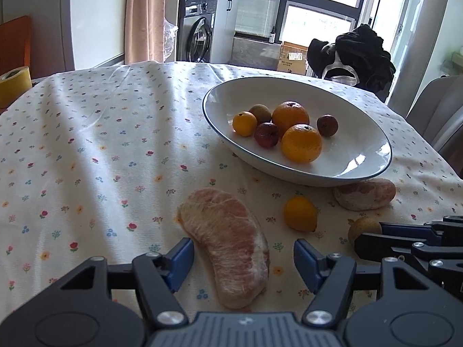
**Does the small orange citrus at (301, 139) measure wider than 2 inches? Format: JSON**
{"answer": false}

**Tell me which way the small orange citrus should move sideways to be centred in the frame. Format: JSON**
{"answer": "left"}

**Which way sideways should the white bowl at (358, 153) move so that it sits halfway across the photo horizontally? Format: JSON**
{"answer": "left"}

